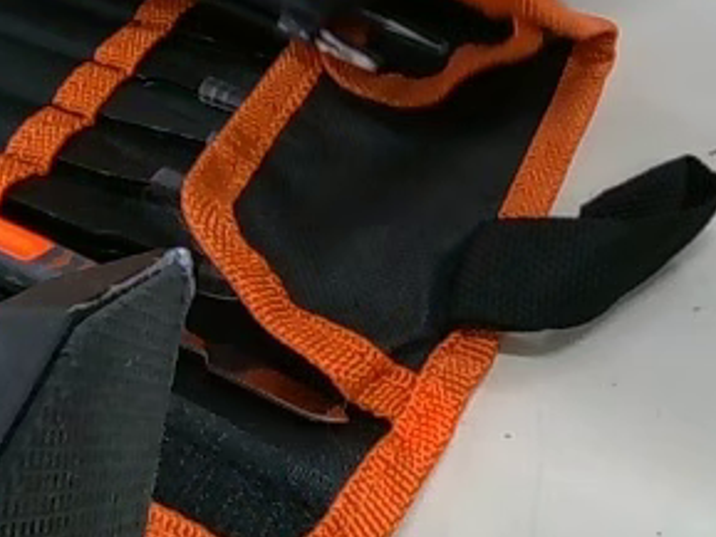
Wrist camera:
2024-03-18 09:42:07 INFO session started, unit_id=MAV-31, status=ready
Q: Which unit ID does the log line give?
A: The log line gives the unit ID as MAV-31.
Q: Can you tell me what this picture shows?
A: A black fabric pouch with orange trim and slots holding various items lies on a pale surface, with a dark gripper finger at the left edge.
Q: The spot at (43, 3) closer than the point at (600, 246)?
A: no
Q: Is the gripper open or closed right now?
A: I can't tell, because only one gripper finger is clearly visible.
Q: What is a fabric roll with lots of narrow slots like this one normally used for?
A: Storing and carrying tools
